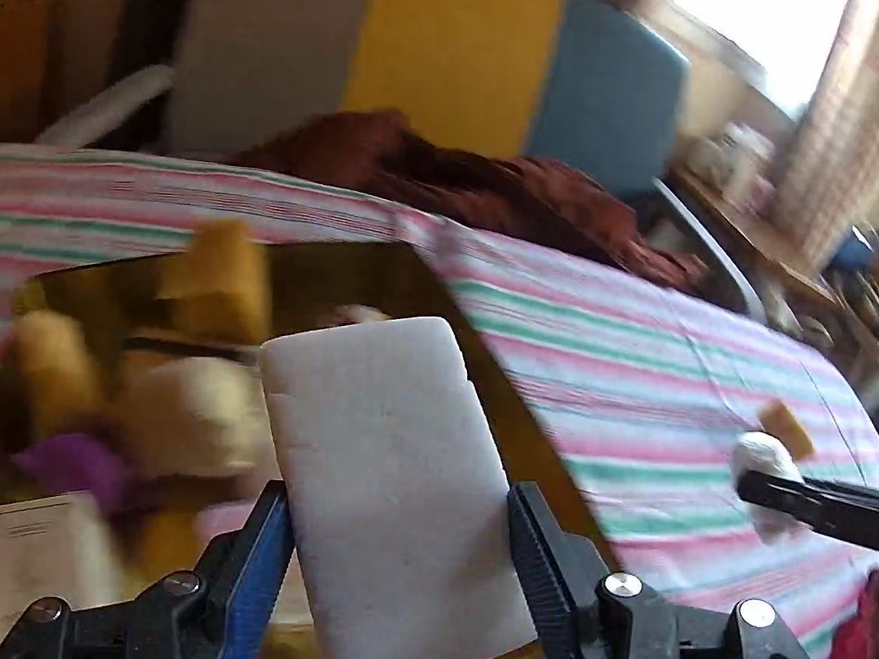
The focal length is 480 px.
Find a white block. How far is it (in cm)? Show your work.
Location: (386, 453)
Endpoints: (294, 524), (505, 478)
Size in pixels = √((505 − 294)² + (524 − 478)²) = 216 px
Physical size ≈ 5.4 cm
Depth = focal length × physical size ÷ size in pixels = 480 × 5.4 ÷ 216 = 12.0 cm
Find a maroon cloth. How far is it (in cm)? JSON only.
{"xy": [543, 202], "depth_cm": 59.7}
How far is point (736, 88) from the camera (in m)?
1.07
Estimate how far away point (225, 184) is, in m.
0.45
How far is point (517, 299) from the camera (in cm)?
43.3
